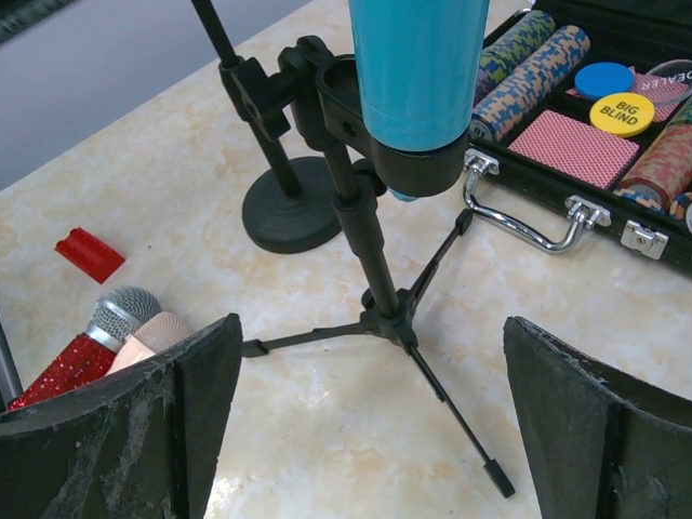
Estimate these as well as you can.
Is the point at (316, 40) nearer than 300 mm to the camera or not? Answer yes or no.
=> Yes.
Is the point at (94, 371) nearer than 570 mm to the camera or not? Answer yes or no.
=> Yes.
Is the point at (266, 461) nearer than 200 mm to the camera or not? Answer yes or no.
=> No.
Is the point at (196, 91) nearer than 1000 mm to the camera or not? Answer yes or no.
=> Yes.
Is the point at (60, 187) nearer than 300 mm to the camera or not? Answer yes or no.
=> No.
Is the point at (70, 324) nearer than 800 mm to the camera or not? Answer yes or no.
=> Yes.
